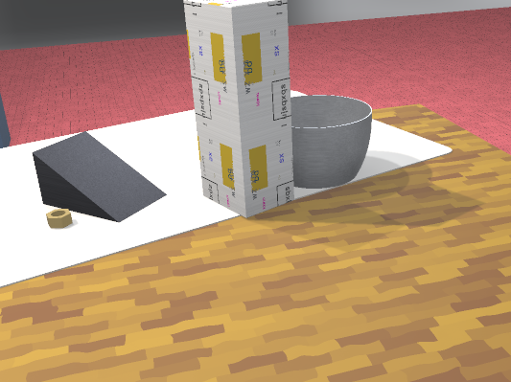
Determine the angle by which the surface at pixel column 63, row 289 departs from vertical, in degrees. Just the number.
90
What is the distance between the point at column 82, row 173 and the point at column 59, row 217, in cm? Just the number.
6
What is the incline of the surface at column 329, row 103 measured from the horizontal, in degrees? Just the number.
89
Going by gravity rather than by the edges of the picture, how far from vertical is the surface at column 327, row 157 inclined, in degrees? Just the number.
9
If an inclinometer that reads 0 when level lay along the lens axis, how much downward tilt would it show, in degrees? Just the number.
23
